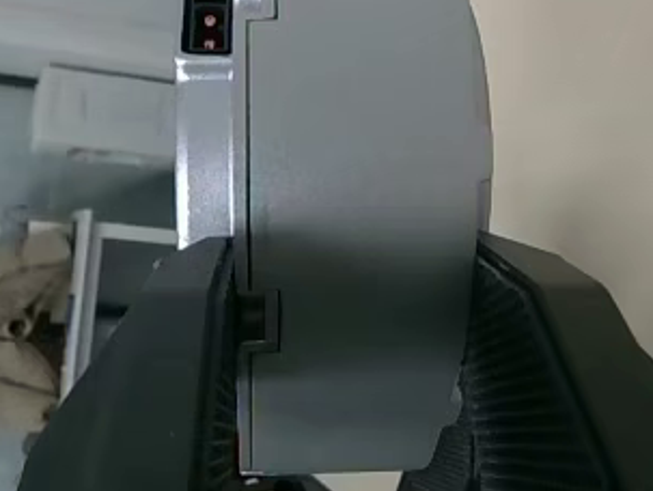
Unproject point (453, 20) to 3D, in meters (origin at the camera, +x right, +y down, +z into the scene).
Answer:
(0.015, -0.026, 0.096)

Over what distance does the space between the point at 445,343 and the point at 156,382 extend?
0.127 feet

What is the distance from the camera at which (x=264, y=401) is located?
9.9 centimetres

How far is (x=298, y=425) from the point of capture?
10.1 centimetres

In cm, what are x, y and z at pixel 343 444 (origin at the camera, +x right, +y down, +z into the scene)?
(0.2, 2.4, 10.3)

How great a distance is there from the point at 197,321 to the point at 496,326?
0.031m

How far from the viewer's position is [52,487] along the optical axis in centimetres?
6.1

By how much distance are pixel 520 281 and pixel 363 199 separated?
0.059ft

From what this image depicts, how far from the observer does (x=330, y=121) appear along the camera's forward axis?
9.0 cm

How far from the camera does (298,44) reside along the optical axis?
0.305ft

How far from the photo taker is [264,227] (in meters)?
0.089

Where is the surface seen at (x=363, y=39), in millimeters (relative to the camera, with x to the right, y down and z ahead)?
(4, -23, 94)

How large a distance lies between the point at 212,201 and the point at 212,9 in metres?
0.027

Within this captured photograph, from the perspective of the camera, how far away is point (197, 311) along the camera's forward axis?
0.247 ft

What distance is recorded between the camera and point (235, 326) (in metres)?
0.091

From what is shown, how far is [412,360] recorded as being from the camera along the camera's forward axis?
0.096 metres
